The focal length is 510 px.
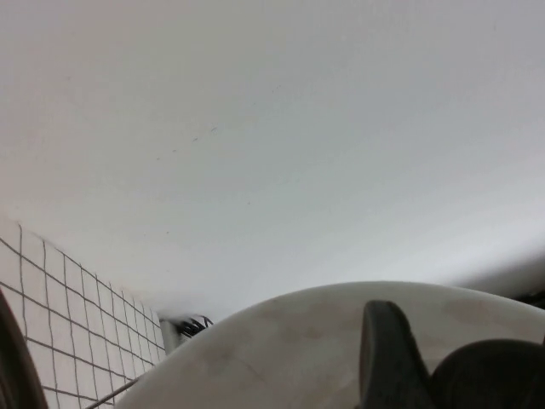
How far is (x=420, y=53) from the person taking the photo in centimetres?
44.5

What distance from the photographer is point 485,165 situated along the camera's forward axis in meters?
0.688

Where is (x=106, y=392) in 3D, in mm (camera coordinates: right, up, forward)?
(-203, -225, 644)

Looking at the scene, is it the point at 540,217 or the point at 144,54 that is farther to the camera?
the point at 540,217

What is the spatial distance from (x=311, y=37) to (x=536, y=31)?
0.214m

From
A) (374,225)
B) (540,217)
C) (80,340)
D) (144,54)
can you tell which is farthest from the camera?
(540,217)

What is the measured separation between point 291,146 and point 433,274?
27.90 inches

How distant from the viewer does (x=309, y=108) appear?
47.8 centimetres

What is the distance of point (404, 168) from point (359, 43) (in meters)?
0.250

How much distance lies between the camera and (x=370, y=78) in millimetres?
460

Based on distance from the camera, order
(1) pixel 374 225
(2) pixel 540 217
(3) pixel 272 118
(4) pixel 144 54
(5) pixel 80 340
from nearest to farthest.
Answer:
(4) pixel 144 54
(3) pixel 272 118
(5) pixel 80 340
(1) pixel 374 225
(2) pixel 540 217

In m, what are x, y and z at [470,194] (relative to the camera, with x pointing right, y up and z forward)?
(0.297, 0.025, 0.765)

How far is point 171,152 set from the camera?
48.9 centimetres

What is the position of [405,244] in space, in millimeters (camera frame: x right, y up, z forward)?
(236, -57, 892)

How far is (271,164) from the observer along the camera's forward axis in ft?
1.806

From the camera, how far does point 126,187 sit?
1.726ft

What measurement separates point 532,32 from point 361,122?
16.7cm

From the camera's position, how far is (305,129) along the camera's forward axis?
0.507 meters

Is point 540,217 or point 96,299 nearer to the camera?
point 96,299

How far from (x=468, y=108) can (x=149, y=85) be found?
337 mm

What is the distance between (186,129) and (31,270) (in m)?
0.233

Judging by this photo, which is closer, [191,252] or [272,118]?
[272,118]

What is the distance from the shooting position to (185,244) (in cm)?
68.6
